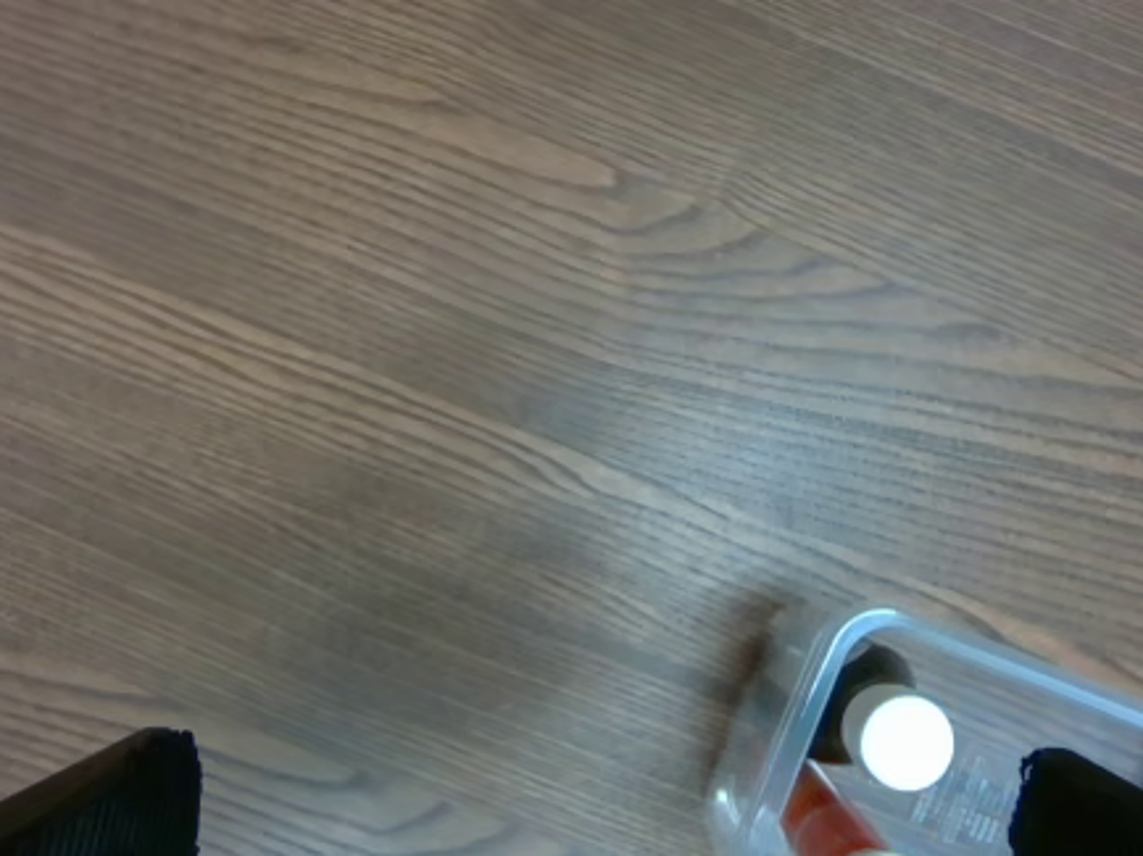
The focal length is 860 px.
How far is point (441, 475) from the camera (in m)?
0.37
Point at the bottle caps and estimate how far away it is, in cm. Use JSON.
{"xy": [904, 741], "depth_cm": 26.2}
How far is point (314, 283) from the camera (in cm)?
36.6
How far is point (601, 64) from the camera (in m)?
0.38
